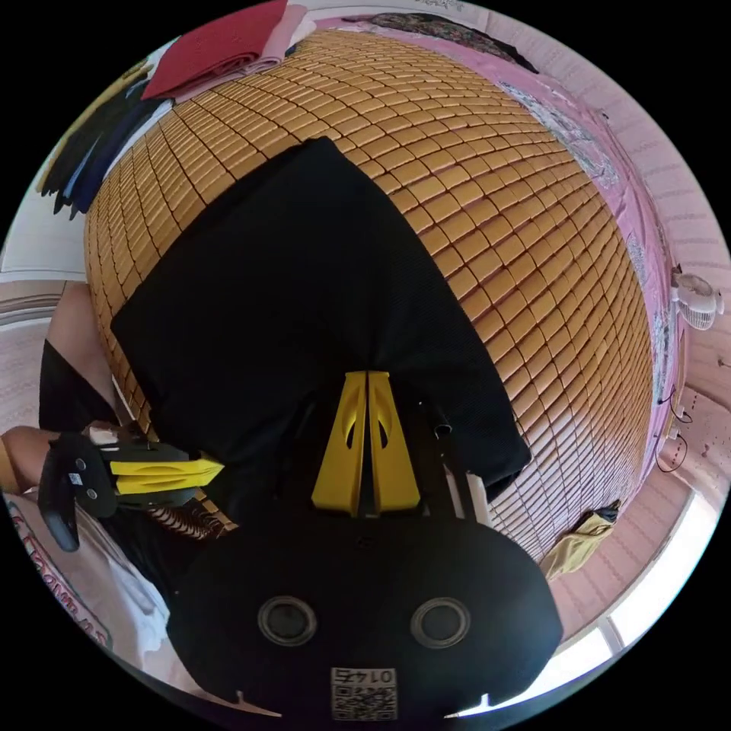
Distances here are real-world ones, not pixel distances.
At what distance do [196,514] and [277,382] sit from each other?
0.227 meters

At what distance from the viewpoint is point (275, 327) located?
15.8cm

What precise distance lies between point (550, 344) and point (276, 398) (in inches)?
11.30

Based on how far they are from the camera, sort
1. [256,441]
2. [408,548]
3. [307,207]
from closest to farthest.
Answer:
[408,548], [307,207], [256,441]

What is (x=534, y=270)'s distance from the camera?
169mm

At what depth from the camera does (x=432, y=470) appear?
0.219 ft

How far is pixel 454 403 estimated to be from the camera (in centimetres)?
17.3

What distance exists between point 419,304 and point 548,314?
0.530 feet

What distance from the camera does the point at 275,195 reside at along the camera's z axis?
0.453 feet

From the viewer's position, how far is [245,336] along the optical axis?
0.158 m

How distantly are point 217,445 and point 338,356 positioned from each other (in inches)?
5.94

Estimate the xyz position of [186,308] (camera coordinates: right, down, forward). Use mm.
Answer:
(-167, -60, 151)

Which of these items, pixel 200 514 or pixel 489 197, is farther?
pixel 200 514

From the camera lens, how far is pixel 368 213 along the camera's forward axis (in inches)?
5.69

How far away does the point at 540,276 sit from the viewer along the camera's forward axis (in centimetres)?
17.1

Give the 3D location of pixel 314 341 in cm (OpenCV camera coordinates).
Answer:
(-4.1, -2.4, 16.1)

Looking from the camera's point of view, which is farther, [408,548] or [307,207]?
[307,207]

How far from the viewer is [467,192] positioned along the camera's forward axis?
15.2cm

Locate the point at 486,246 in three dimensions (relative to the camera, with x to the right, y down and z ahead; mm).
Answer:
(115, -120, 163)

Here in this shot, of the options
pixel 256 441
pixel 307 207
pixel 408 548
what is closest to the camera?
pixel 408 548

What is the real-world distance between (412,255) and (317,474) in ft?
0.533

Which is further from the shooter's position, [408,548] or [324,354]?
[324,354]

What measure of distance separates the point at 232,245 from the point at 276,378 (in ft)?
0.411
